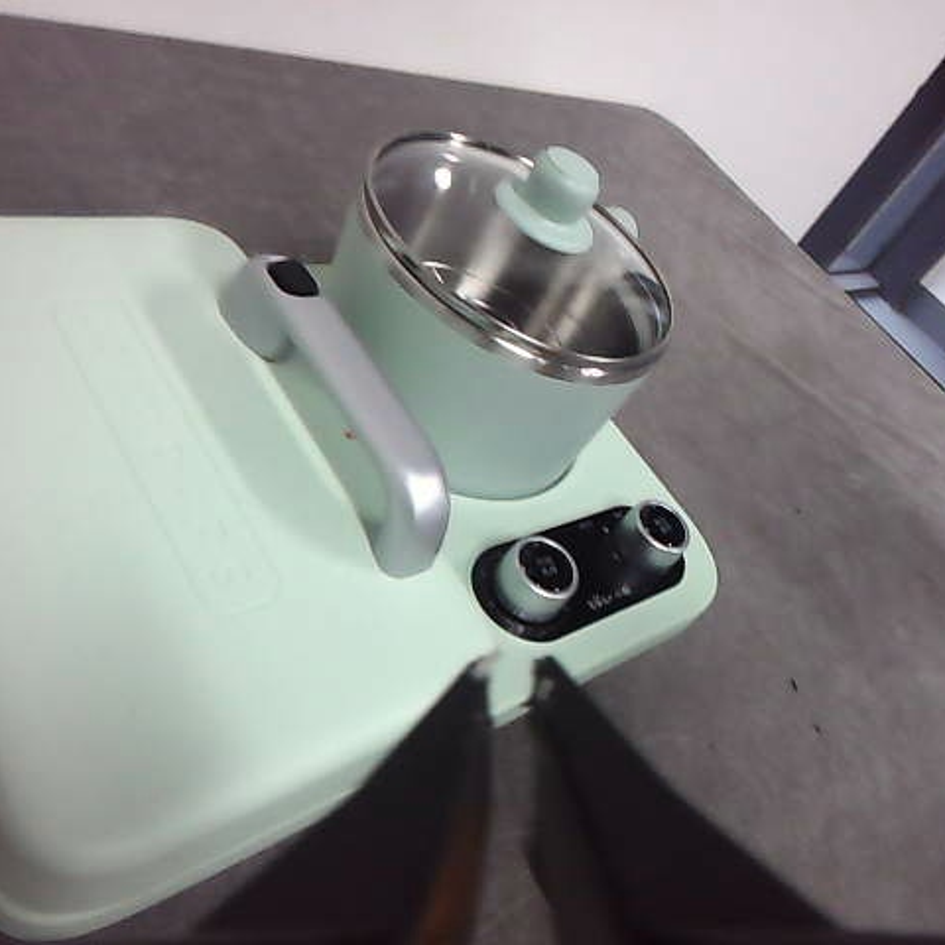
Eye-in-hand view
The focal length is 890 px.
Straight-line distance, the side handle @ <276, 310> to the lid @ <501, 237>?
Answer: approx. 10.9 centimeters
